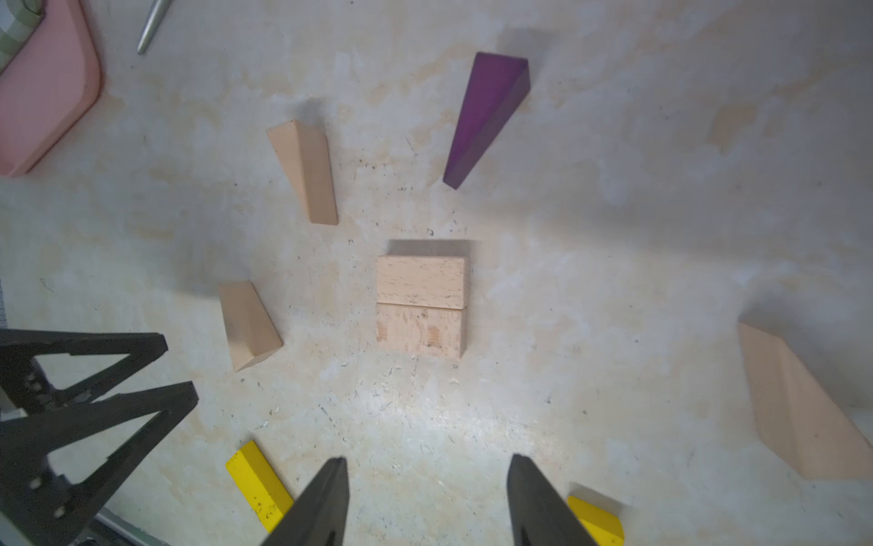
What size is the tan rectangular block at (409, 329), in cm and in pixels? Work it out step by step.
Physical size ≈ 5.9 cm
Endpoints: (376, 327), (465, 334)
Size in the image = √((465 - 376)² + (334 - 327)²) = 89 px
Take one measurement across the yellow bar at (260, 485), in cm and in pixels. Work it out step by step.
Physical size ≈ 3.4 cm
Endpoints: (245, 496), (276, 475)
Size in the image = √((276 - 245)² + (496 - 475)²) = 37 px
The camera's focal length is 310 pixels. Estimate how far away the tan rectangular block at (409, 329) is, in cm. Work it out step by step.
Distance from the camera = focal length · physical size / size in the image = 310 · 5.9 / 89 = 20.6 cm
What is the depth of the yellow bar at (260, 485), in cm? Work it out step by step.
Distance from the camera = focal length · physical size / size in the image = 310 · 3.4 / 37 = 28.5 cm
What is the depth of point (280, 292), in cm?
25.2
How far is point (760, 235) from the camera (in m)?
0.142
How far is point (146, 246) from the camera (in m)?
0.307
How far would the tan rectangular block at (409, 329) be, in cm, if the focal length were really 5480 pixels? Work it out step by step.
Distance from the camera = focal length · physical size / size in the image = 5480 · 5.9 / 89 = 363.3 cm
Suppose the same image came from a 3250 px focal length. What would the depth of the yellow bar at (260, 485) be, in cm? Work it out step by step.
Distance from the camera = focal length · physical size / size in the image = 3250 · 3.4 / 37 = 298.6 cm
